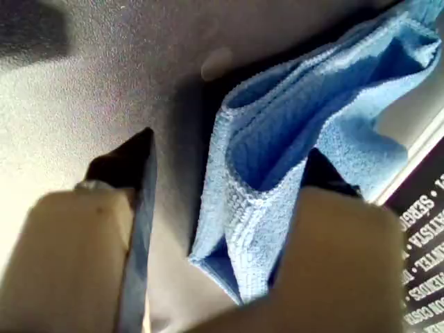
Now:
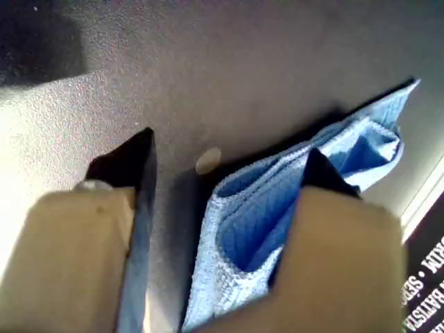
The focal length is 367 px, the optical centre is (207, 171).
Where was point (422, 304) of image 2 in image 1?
[431, 222]
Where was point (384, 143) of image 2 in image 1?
[423, 45]
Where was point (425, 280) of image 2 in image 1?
[437, 199]
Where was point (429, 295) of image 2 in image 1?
[439, 214]
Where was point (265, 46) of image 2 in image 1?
out of view
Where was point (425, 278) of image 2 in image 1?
[437, 197]
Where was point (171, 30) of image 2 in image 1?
out of view
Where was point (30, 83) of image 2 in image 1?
out of view
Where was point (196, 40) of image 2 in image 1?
out of view
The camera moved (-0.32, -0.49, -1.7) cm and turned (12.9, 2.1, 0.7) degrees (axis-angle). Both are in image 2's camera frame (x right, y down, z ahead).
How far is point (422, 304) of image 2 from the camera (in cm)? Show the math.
Same point in image 1: (431, 222)
Lens distortion: small
Without the rotation = (431, 222) rotated by (-12.9, -2.1, -0.7) degrees = (426, 305)
Disparity in x = 426 − 422 = 4 px, too small to triangulate
Estimated depth ≈ 69.8 cm
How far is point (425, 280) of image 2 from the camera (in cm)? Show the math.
Same point in image 1: (437, 199)
Lens distortion: small
Without the rotation = (437, 199) rotated by (-12.9, -2.1, -0.7) degrees = (429, 281)
Disparity in x = 429 − 425 = 4 px, too small to triangulate
Estimated depth ≈ 67.0 cm
